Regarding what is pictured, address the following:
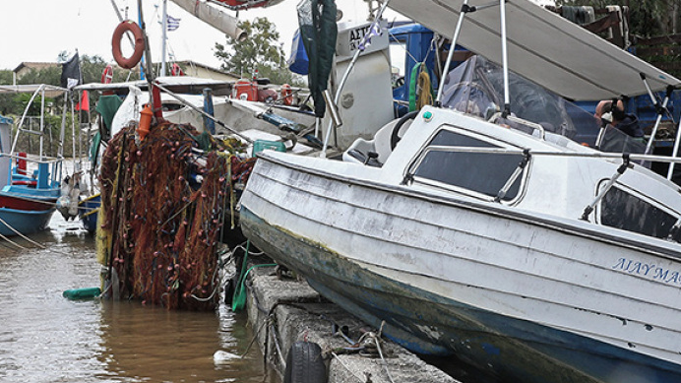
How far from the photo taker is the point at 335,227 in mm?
7859

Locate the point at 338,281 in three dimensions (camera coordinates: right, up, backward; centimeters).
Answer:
(-2, -68, -806)

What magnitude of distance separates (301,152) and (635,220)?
460cm

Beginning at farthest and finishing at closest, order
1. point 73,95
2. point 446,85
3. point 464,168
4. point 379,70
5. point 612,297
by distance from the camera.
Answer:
point 73,95 → point 379,70 → point 446,85 → point 464,168 → point 612,297

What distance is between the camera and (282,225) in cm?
897

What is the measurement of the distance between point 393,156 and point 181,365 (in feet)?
10.8

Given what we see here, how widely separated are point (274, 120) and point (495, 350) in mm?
9069

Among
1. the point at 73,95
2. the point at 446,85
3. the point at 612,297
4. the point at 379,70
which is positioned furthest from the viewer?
the point at 73,95

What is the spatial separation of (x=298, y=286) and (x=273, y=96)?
12832 millimetres

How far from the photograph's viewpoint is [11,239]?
2120 centimetres

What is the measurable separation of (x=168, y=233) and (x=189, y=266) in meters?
0.46

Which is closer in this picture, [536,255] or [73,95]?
[536,255]

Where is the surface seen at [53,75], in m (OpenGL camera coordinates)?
(-19.72, 7.99, -71.66)

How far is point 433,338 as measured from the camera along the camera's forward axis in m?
7.35

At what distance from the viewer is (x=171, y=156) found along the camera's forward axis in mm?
11774

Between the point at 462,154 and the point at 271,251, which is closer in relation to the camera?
the point at 462,154

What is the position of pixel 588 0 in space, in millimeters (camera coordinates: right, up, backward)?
(6207, 4788, -26959)

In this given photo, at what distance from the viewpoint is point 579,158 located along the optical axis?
6.69 m

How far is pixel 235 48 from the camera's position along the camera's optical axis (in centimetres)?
5310

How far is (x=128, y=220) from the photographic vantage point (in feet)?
39.9

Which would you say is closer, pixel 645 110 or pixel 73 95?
pixel 645 110

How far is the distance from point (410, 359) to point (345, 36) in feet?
18.9

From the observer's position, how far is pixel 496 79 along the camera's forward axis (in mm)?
8268
